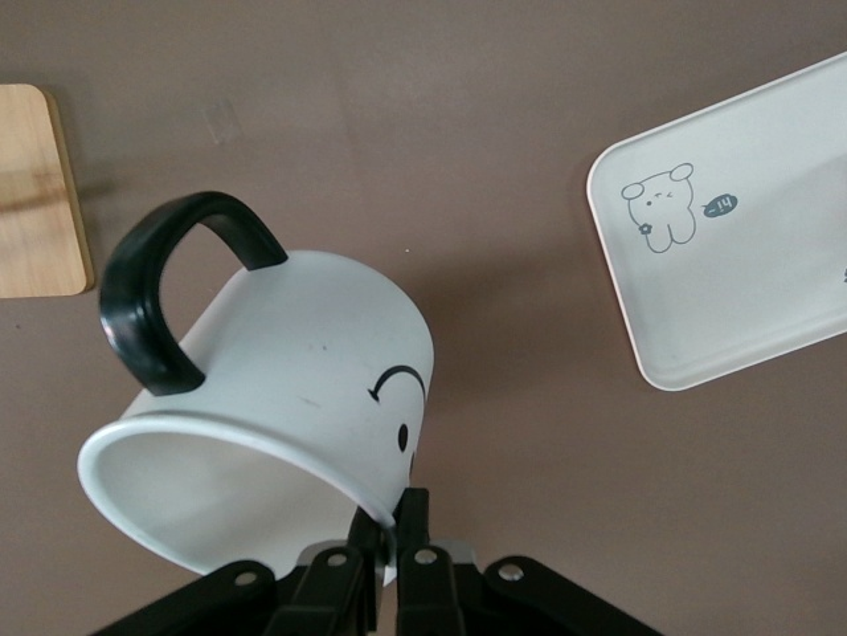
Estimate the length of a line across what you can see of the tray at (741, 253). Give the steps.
Physical span ≈ 21.9 cm
Edge pixels: (706, 108), (792, 351)
Span in the image = √((792 − 706)² + (351 − 108)²) = 258 px
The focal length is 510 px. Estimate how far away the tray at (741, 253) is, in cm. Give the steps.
Depth = focal length × physical span / span in the image = 510 × 21.9 / 258 = 43.3 cm
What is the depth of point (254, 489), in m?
0.190
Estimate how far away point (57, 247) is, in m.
0.407
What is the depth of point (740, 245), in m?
0.423
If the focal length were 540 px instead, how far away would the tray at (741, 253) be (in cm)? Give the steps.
Depth = focal length × physical span / span in the image = 540 × 21.9 / 258 = 45.8 cm
